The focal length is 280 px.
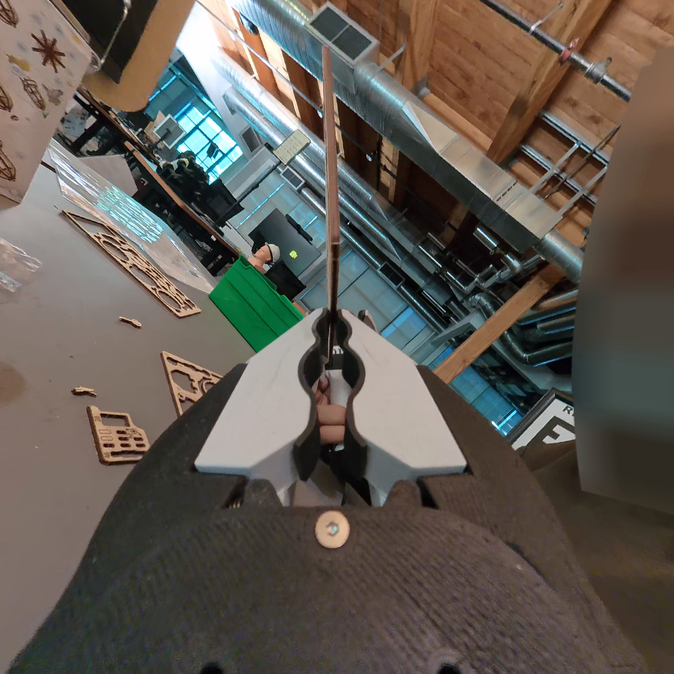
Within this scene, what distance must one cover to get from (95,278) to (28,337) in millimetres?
130

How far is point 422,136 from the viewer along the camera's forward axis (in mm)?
2533

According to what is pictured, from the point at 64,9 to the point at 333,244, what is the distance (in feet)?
1.287

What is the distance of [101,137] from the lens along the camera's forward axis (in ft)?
12.495

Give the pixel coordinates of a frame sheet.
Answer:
(134, 262)

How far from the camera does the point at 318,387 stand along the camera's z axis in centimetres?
32.8

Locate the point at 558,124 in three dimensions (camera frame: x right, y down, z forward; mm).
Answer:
(1835, -1762, 2341)

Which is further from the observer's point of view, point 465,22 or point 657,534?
point 465,22

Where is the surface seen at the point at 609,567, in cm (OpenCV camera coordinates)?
(19.4, 16.4, 20.1)

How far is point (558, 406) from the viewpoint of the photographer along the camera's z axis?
2.422 ft

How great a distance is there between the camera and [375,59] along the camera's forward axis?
104.26 inches

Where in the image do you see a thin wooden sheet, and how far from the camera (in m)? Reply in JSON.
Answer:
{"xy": [330, 175], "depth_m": 0.109}

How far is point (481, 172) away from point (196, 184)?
240.9 cm

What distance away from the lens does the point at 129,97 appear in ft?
1.110

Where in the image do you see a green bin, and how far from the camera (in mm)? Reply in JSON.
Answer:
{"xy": [255, 306], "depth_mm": 522}

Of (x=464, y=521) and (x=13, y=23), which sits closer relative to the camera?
(x=464, y=521)

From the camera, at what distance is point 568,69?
2.106m

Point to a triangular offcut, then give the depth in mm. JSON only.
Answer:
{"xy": [189, 379], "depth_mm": 268}

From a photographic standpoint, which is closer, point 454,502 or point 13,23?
point 454,502

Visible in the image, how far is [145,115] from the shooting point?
13.322 ft
